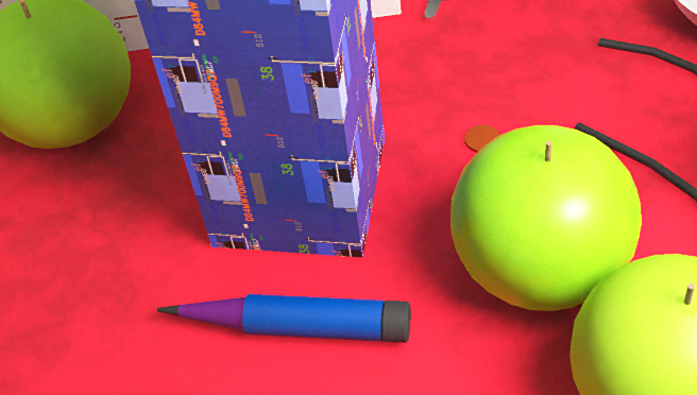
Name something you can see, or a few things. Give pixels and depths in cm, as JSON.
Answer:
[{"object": "marker", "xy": [305, 316], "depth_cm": 46.8}, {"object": "coin", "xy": [479, 136], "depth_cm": 54.6}]

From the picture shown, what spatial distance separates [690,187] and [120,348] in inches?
10.84

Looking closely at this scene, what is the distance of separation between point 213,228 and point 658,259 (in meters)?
0.21

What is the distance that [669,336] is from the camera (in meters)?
0.38

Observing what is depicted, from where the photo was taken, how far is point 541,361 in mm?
462

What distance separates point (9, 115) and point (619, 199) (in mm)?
295

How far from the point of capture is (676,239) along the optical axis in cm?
49.6

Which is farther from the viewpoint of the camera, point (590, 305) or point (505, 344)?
point (505, 344)

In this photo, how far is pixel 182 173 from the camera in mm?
552

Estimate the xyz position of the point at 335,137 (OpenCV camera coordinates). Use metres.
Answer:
(-0.006, -0.025, 0.443)

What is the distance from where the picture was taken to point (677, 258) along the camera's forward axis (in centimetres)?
41.0

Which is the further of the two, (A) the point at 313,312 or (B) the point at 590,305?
(A) the point at 313,312

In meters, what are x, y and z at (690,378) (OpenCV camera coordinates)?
(0.120, 0.063, 0.379)

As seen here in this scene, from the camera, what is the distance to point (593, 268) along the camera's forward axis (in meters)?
0.43

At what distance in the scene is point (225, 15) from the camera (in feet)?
1.31

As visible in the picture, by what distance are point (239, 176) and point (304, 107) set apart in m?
0.06

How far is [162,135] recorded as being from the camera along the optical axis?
572 millimetres
